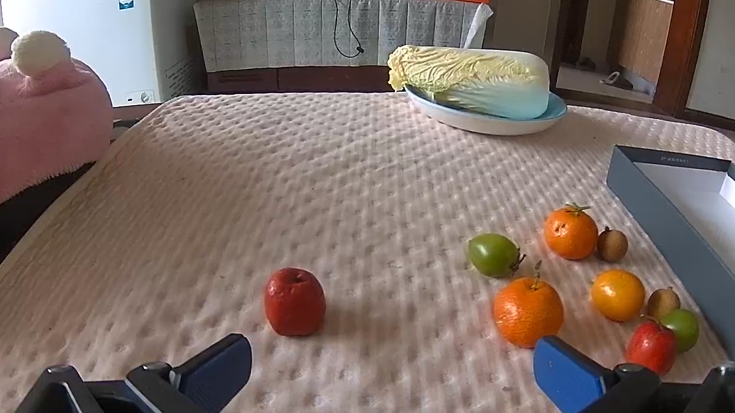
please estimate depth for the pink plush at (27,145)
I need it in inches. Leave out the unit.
10.3
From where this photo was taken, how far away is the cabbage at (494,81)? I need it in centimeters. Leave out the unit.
47.0
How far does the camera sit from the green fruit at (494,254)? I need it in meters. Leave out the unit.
0.266
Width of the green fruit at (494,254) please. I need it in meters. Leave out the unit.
0.035
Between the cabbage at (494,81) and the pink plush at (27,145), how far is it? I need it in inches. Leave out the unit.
18.7
